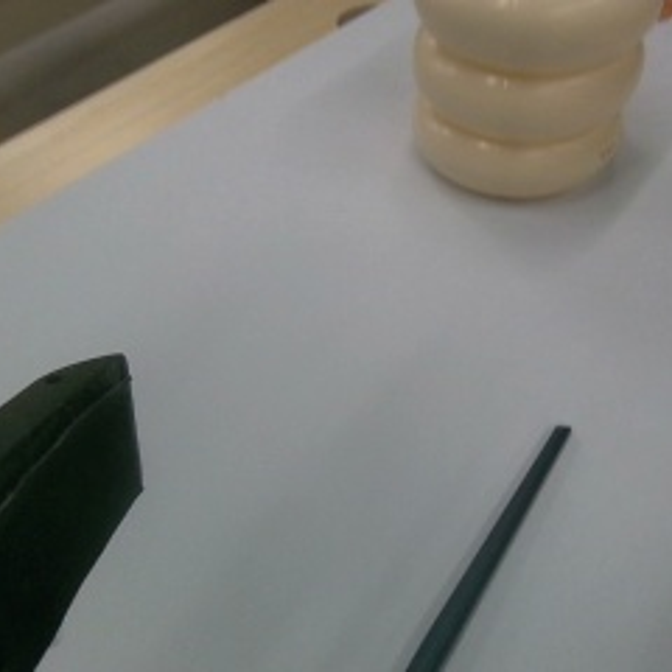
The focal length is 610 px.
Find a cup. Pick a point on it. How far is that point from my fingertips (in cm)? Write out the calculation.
Where the fingertips would meet: pixel (410, 377), depth ≈ 11.4 cm
Cup: pixel (527, 99), depth ≈ 24.9 cm
Forward = object depth - fingertip depth = 24.9 - 11.4 = 13.5 cm
Right of the fingertips ≈ 6.0 cm
Down from the fingertips ≈ -10.5 cm
Straight-line distance = sqrt(forward^2 + right^2 + down^2) = sqrt(13.5^2 + 6.0^2 + (-10.5)^2) = 18.1 cm
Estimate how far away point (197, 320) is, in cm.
26.4
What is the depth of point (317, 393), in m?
0.24
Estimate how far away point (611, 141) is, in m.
0.28
